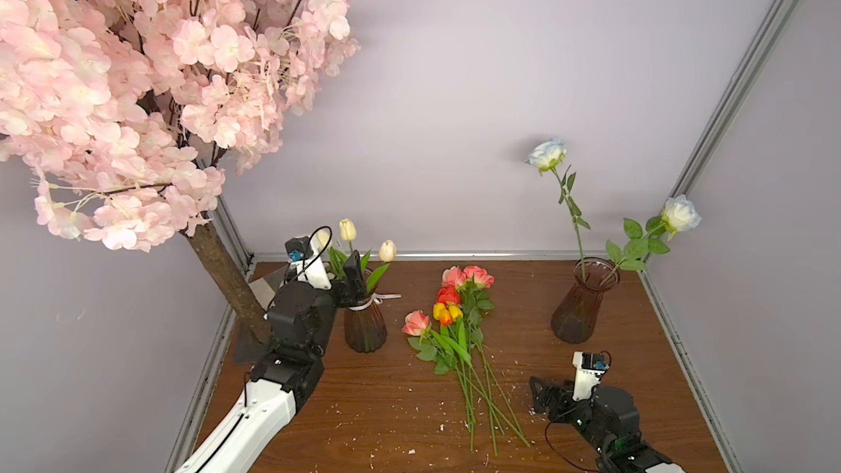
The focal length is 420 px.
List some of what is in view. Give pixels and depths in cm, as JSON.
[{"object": "dark pink glass vase", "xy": [573, 321], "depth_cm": 100.7}, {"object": "red tulip", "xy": [449, 295], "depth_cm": 107.8}]
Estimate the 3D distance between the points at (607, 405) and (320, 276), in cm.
49.6
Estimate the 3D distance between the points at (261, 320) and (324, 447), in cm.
33.4
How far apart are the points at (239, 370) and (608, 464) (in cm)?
81.8
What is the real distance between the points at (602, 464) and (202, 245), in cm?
79.9
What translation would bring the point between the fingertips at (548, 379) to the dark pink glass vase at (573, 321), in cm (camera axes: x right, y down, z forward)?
10.1, -11.3, 13.5
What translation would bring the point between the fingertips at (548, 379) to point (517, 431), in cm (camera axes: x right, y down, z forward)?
-6.2, 11.1, 1.2
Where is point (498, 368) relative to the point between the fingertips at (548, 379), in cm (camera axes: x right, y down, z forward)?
-8.0, -0.2, 12.5
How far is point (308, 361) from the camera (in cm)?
60.3
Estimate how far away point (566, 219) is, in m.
0.880
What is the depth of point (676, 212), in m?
0.813
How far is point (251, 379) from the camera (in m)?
0.564
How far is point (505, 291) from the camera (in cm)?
114.9
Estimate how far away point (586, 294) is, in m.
0.914
